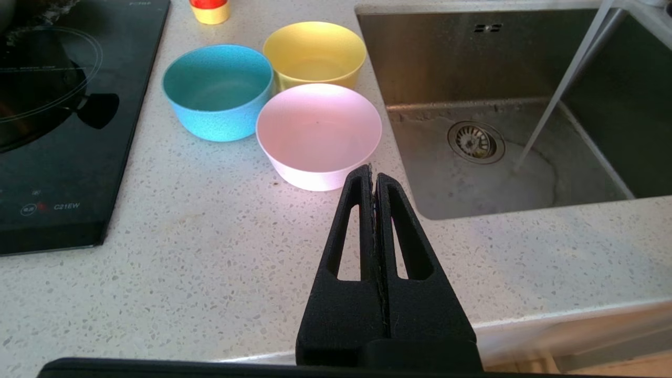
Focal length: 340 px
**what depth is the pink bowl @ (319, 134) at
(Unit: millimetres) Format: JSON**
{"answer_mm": 373}

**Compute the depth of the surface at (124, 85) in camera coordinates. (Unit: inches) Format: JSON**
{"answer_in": 16.3}

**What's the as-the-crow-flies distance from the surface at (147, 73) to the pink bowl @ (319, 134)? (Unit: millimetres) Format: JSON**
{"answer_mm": 243}

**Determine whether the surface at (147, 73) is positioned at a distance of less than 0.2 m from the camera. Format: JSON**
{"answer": false}

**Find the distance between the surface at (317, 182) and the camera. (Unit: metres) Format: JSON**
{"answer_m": 0.313}

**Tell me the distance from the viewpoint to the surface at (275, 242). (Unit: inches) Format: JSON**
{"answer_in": 12.2}

